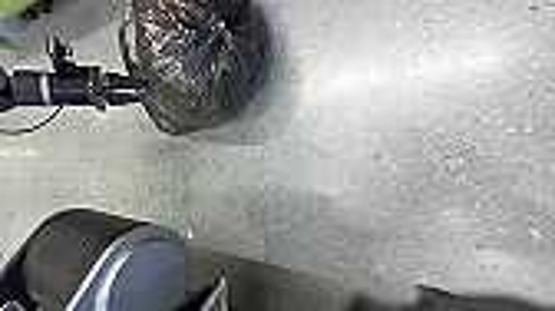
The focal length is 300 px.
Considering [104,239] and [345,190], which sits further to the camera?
[345,190]

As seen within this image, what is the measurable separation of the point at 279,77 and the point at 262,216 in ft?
0.866

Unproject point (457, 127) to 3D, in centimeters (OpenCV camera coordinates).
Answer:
(24.6, -3.8, 40.7)

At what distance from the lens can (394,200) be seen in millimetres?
442

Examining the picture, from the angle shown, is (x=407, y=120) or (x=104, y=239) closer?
(x=104, y=239)

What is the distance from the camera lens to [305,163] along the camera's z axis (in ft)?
1.719

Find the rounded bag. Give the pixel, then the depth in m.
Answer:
(203, 61), 0.459 m

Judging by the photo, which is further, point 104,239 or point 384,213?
point 384,213

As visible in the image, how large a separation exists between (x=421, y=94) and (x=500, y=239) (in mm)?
216

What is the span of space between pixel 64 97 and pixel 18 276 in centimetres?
30.4

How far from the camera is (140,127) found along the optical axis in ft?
2.576

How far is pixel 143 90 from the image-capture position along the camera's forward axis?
56.5 cm

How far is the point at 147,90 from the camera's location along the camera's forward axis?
0.555 metres

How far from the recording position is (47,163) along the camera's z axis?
1074 mm

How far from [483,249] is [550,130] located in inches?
6.48

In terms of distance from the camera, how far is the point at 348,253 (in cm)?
47.3

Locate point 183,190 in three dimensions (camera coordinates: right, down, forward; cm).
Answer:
(-21.3, 8.0, 68.3)

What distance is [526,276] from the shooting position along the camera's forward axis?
0.358 meters
